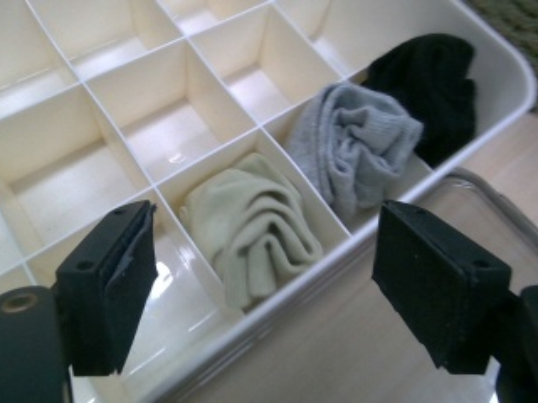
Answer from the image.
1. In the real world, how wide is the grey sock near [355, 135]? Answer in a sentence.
Width-wise, the grey sock near [355, 135] comes in at 5.0 centimetres.
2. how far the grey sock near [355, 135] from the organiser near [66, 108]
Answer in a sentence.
Measured in 3D, the distance from the grey sock near [355, 135] to the organiser near [66, 108] is 13.4 centimetres.
